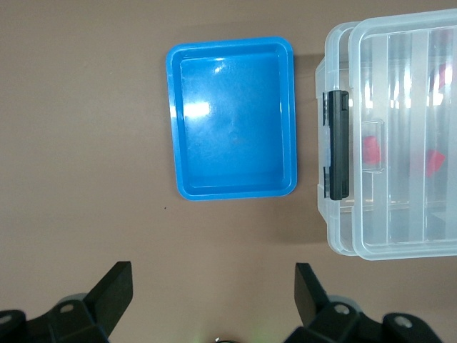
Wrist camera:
**Question:** For a two-finger grasp, how wide is the blue tray @ (230, 87)? (Unit: cm) Return JSON.
**Answer:** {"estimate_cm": 26.6}

**Question:** Work out how far the blue tray @ (230, 87) is from the camera's viewpoint. (Unit: cm) Return JSON.
**Answer:** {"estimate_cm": 60.6}

